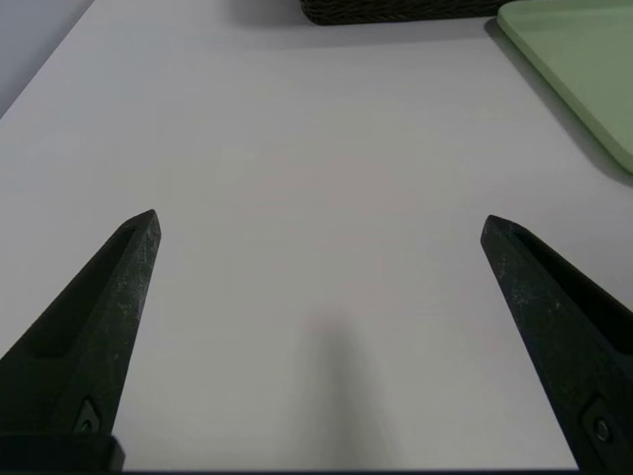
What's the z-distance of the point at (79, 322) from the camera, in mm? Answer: The point at (79, 322) sits about 77 mm away.
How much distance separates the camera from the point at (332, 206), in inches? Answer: The depth is 10.0 in.
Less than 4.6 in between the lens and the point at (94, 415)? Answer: Yes
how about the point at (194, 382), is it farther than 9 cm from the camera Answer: Yes
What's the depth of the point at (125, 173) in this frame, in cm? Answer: Depth: 27.7 cm.
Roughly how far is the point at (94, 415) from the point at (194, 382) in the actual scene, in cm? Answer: About 11.0 cm apart.
